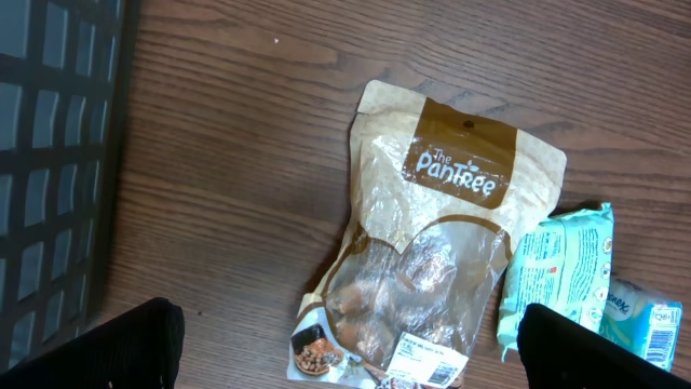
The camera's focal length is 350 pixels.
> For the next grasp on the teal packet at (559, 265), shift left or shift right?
Right
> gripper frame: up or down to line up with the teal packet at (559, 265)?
Down
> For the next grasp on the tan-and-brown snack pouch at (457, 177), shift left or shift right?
Right
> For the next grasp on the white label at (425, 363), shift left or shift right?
Right
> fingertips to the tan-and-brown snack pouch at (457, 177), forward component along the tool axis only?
14.4 centimetres
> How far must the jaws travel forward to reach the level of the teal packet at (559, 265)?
13.5 centimetres
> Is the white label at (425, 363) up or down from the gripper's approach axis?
Down
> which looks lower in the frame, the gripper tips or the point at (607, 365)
The point at (607, 365)
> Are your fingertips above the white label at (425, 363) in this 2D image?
Yes
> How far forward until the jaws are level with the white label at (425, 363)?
10.0 centimetres
